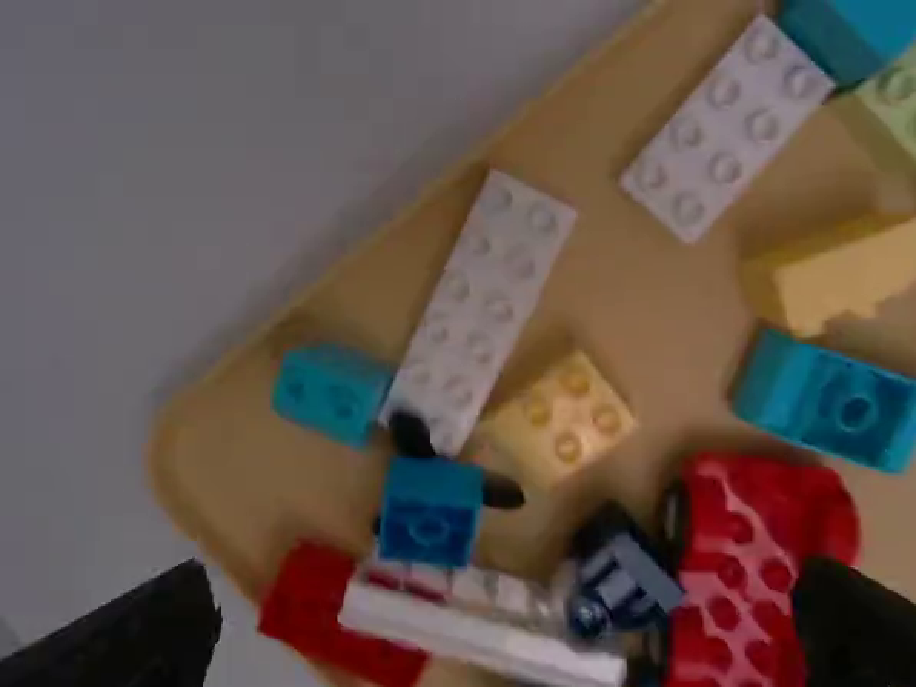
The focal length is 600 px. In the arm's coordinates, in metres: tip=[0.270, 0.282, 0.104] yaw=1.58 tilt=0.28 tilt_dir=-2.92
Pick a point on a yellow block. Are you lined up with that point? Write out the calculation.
Yellow block: at (841, 269)
Going straight down, the gripper lands at: (526, 417)
Offset right in the image ≈ 0.091 m
Offset up in the image ≈ 0.050 m
Image right, in the arm's axes = (cos(yaw), sin(yaw)) = (cos(1.58), sin(1.58)) = (-0.009, 1.000)
Image up, in the arm's axes = (-sin(yaw), cos(yaw)) = (-1.000, -0.009)
Move = offset right · image right + offset up · image up = 0.091 · (-0.009, 1.000) + 0.050 · (-1.000, -0.009) = (-0.051, 0.091) m
Goal = tip + move = (0.270, 0.282) + (-0.051, 0.091) = (0.219, 0.373) m
Distance to move = √((-0.051)² + 0.091²) = 0.104 m
Lined up (within 0.02 m)? 0.104 ≥ 0.02, so no
